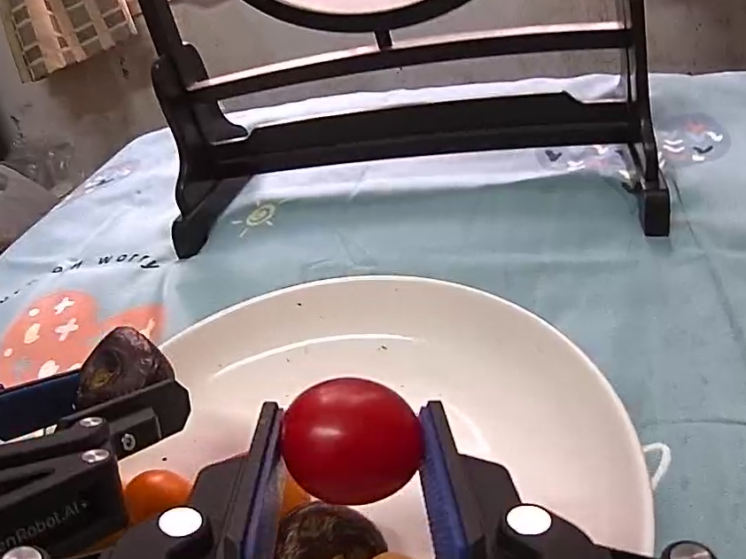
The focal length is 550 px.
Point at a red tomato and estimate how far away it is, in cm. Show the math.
Location: (351, 439)
Edges: (280, 441), (422, 441)
Apparent size = 422 - 280 = 142 px
True size ≈ 2.9 cm
Distance from the camera = focal length * true size / apparent size = 550 * 2.9 / 142 = 11.2 cm
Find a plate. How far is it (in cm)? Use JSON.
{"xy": [528, 404], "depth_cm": 21.8}
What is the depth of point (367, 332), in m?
0.276
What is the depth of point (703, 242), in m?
0.276
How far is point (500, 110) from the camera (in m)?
0.359
